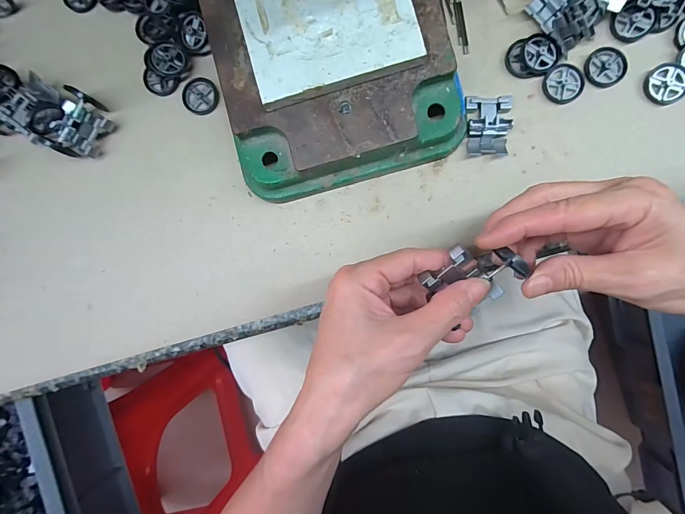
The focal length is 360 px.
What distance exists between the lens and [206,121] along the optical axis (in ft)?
0.930

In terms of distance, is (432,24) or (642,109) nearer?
(432,24)

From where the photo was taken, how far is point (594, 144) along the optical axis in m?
0.263

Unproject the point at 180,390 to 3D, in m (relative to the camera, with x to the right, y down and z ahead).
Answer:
(-0.329, 0.272, 0.729)

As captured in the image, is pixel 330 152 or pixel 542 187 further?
pixel 330 152

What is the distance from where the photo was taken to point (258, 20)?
0.228 m

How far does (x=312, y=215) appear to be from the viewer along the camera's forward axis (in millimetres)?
276

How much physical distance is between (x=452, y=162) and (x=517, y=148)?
0.156 ft

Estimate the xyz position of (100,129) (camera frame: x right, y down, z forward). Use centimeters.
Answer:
(-18.6, -9.8, 27.6)

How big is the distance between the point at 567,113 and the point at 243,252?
263 millimetres

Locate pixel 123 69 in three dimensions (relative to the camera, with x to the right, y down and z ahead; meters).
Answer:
(-0.174, -0.149, 0.286)

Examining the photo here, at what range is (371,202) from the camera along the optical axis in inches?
10.76

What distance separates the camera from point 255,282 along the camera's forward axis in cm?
27.8

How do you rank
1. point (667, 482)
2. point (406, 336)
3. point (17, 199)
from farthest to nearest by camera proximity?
point (667, 482) > point (17, 199) > point (406, 336)

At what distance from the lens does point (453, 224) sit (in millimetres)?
264

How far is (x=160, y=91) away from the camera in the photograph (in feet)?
0.935

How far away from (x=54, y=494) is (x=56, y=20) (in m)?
0.483

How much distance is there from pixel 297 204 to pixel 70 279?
191mm

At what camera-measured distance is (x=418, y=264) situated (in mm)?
211

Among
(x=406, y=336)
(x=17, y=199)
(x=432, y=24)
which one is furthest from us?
(x=17, y=199)

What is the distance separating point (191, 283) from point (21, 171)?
16.5 centimetres

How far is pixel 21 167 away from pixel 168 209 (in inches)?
4.89

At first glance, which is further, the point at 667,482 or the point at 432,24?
the point at 667,482
